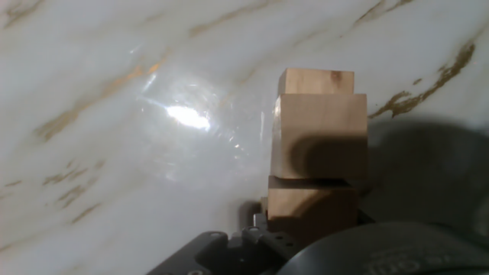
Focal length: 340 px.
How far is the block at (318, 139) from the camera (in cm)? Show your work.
Physical size ≈ 4.6 cm
Edge pixels: (318, 95), (318, 178)
Size in pixels = 178 − 95 = 83 px
Depth = focal length × physical size / size in pixels = 340 × 4.6 / 83 = 18.8 cm
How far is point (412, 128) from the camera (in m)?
0.296
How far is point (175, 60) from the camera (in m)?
0.289
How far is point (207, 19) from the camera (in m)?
0.288
